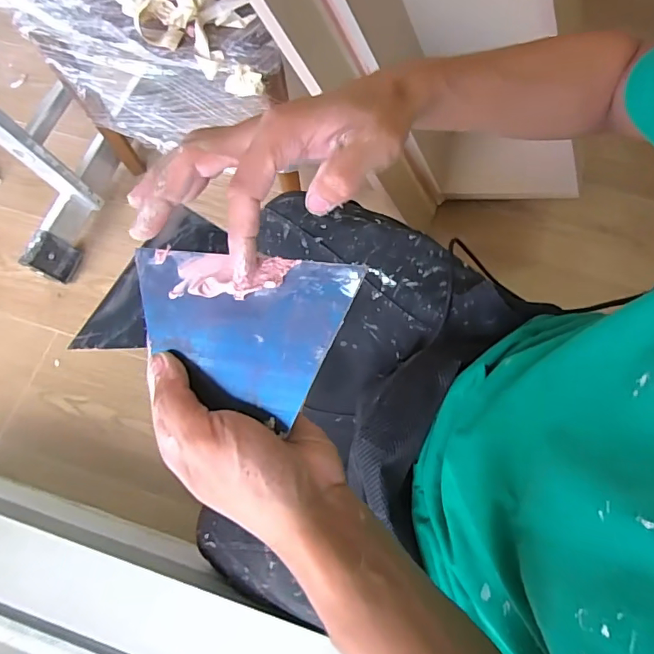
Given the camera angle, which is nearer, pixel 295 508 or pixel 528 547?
pixel 295 508

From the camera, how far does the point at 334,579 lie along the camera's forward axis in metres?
0.253

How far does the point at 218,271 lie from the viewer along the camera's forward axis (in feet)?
0.929

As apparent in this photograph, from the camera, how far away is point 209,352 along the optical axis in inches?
11.30

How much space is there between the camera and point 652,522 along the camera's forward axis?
0.729 ft

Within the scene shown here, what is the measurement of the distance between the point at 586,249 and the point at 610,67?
652 mm

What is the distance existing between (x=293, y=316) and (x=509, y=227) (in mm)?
798

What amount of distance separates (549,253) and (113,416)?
872 millimetres

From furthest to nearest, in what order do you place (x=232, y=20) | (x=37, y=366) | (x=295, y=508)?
(x=37, y=366) → (x=232, y=20) → (x=295, y=508)

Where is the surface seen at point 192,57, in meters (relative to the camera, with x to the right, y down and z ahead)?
(-0.165, -0.333, 0.567)

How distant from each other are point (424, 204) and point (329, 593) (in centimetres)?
82.0

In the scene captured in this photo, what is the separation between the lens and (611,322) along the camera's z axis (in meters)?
0.322

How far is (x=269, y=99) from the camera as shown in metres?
0.619

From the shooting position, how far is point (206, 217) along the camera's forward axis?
1.259ft

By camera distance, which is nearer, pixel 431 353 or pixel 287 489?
pixel 287 489

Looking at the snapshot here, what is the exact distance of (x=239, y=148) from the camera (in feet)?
0.885

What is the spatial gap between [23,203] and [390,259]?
0.857 metres

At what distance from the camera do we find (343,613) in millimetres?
254

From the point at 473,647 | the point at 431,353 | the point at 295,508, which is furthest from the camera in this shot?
the point at 431,353

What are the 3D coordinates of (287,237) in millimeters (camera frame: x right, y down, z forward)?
(-50, -119, 619)

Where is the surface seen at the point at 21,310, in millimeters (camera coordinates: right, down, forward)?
(-582, -37, 948)

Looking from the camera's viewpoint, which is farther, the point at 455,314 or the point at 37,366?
the point at 37,366

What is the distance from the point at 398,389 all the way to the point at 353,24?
0.483 metres
